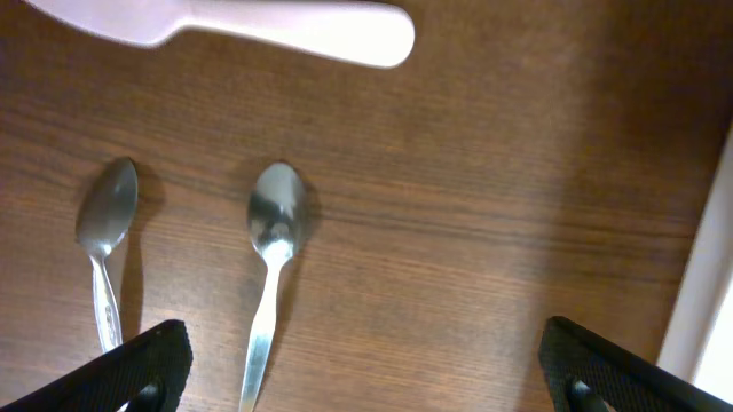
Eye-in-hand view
* **the spoon at 110,200 left or right of hand:** Left.
* **claw alignment to the white utensil at 357,32:** 0.4cm to the left; 6.9cm up.
* **wrist cam up-down from the tool axis to the spoon at 110,200:** 0.3cm up.
* **forward reach from fingertips to the spoon at 110,200:** 7.5cm.
